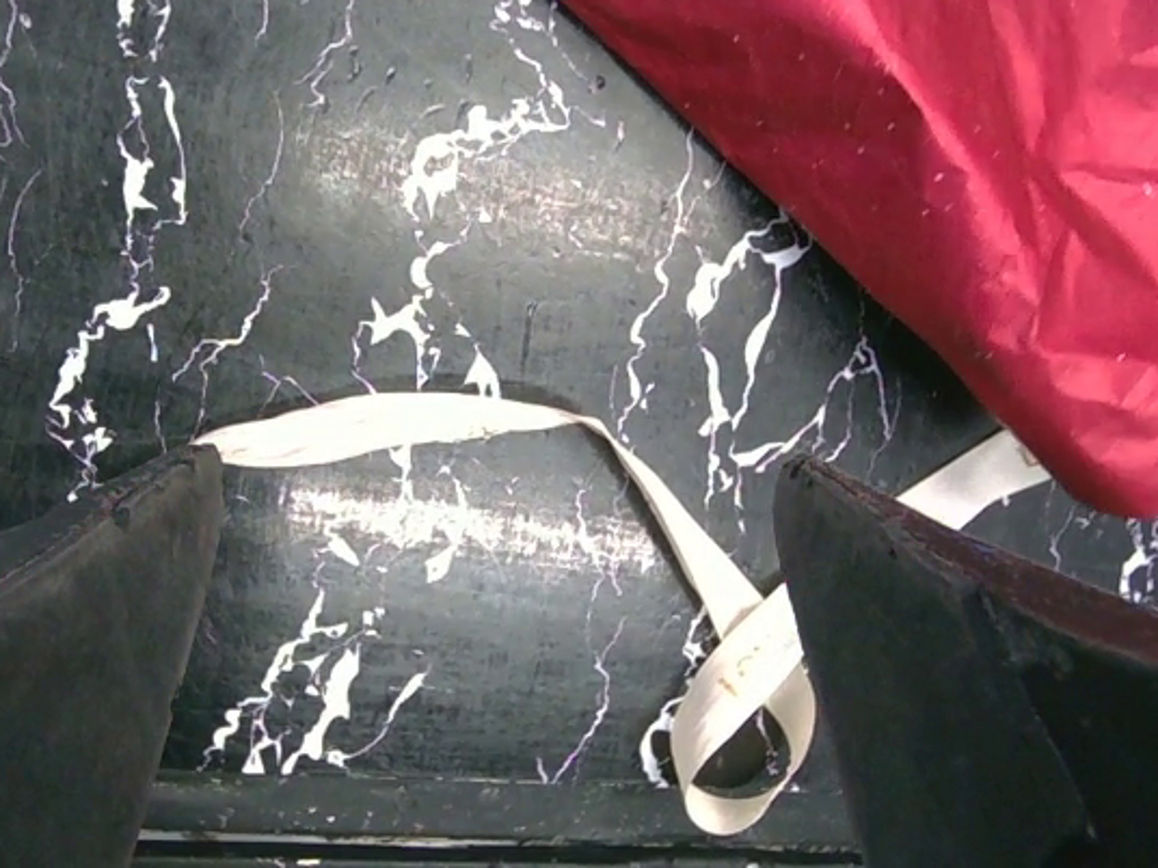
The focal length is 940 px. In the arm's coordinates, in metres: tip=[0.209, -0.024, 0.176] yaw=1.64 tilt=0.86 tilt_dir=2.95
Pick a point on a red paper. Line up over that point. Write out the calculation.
Red paper: pixel (1048, 52)
Spot straight below the gripper: (356, 386)
Gap right in the image: about 0.197 m
Gap up in the image: about 0.103 m
Image right, in the arm's axes = (cos(yaw), sin(yaw)) = (cos(1.64), sin(1.64)) = (-0.069, 0.998)
Image up, in the arm's axes = (-sin(yaw), cos(yaw)) = (-0.998, -0.069)
Move = gap right * image right + gap up * image up = 0.197 * (-0.069, 0.998) + 0.103 * (-0.998, -0.069) = (-0.116, 0.189) m
New position = tip + move = (0.209, -0.024) + (-0.116, 0.189) = (0.093, 0.165) m
Distance to move = sqrt((-0.116)^2 + 0.189^2) = 0.222 m
Lined up before moving (within 0.02 m)? 0.222 >= 0.02, so no
